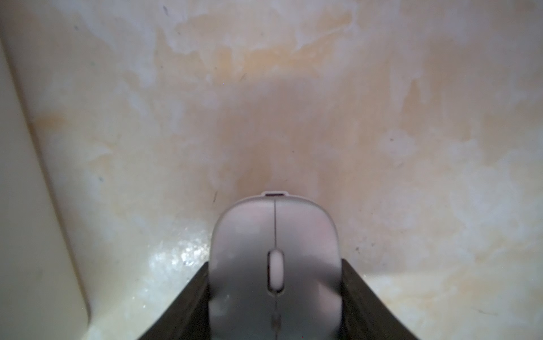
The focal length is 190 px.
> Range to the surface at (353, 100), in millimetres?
about 87 millimetres
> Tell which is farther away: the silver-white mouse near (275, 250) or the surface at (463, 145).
the surface at (463, 145)
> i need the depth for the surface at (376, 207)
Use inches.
about 3.8 inches
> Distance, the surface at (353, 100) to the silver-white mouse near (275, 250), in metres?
about 0.070 metres
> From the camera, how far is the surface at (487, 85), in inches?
about 3.5 inches
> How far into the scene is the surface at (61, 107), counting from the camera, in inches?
about 3.2 inches
